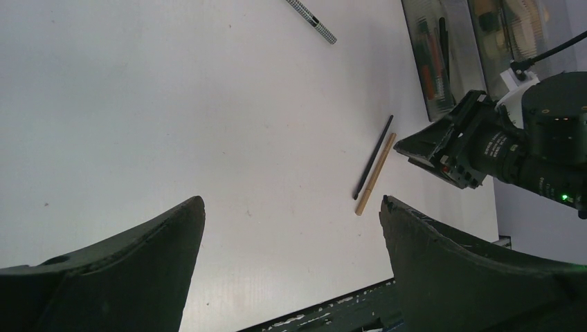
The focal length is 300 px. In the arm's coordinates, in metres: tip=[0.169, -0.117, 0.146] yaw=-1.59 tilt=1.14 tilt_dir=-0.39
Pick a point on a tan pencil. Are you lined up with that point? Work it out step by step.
Tan pencil: at (361, 205)
Where the gripper would land if lowered vertically: (192, 204)
Offset right in the picture ≈ 0.227 m
Offset up in the picture ≈ -0.002 m
Picture right, in the arm's axes = (cos(yaw), sin(yaw)) = (cos(-1.59), sin(-1.59)) = (-0.019, -1.000)
Picture up, in the arm's axes = (-sin(yaw), cos(yaw)) = (1.000, -0.019)
Move = offset right × picture right + offset up × picture up = 0.227 × (-0.019, -1.000) + (-0.002) × (1.000, -0.019) = (-0.006, -0.227) m
Goal = tip + move = (0.169, -0.117) + (-0.006, -0.227) = (0.163, -0.344) m
Length of the move = √((-0.006)² + (-0.227)²) = 0.227 m
Lined up (within 0.02 m)? 0.227 ≥ 0.02, so no
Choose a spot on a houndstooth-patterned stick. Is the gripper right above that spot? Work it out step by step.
Houndstooth-patterned stick: at (314, 23)
Where the gripper would land if lowered vertically: (192, 204)
Offset right in the picture ≈ 0.144 m
Offset up in the picture ≈ 0.227 m
Picture right, in the arm's axes = (cos(yaw), sin(yaw)) = (cos(-1.59), sin(-1.59)) = (-0.019, -1.000)
Picture up, in the arm's axes = (-sin(yaw), cos(yaw)) = (1.000, -0.019)
Move = offset right × picture right + offset up × picture up = 0.144 × (-0.019, -1.000) + 0.227 × (1.000, -0.019) = (0.224, -0.148) m
Goal = tip + move = (0.169, -0.117) + (0.224, -0.148) = (0.393, -0.265) m
Length of the move = √(0.224² + (-0.148)²) = 0.268 m
Lined up (within 0.02 m)? 0.268 ≥ 0.02, so no
